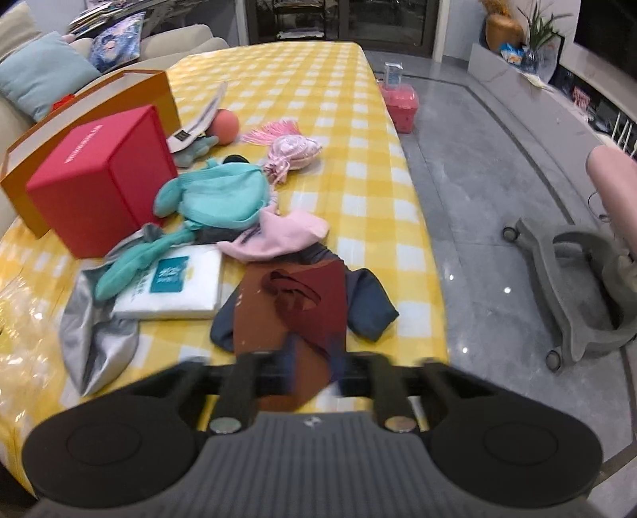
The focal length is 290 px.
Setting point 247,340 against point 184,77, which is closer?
point 247,340

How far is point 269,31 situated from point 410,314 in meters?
2.85

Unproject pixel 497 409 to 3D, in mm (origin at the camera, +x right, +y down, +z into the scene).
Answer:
(43, 33, 56)

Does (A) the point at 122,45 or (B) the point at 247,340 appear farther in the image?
(A) the point at 122,45

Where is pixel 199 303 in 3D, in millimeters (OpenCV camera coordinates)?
(-90, 26, 224)

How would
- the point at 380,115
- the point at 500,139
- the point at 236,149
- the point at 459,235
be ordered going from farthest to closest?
the point at 500,139
the point at 459,235
the point at 380,115
the point at 236,149

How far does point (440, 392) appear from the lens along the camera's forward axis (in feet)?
0.22

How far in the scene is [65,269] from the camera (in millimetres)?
264

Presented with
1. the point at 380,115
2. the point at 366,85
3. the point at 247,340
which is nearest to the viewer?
the point at 247,340

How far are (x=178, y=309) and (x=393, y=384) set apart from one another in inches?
7.69

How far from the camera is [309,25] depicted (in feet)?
6.37

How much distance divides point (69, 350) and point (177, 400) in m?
0.20

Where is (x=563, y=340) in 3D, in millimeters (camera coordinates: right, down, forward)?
(630, 179, 540)

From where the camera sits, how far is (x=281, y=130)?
1.312ft

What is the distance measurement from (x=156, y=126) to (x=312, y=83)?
0.39m

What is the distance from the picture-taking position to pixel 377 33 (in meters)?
2.08

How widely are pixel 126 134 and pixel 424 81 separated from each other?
80.14 inches

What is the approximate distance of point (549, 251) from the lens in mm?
655

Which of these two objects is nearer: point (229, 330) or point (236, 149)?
point (229, 330)

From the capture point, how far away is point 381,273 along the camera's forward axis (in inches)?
10.06

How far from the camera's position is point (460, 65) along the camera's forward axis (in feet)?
6.58

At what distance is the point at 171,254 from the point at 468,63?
293.9cm

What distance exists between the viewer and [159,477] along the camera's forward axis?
38 millimetres
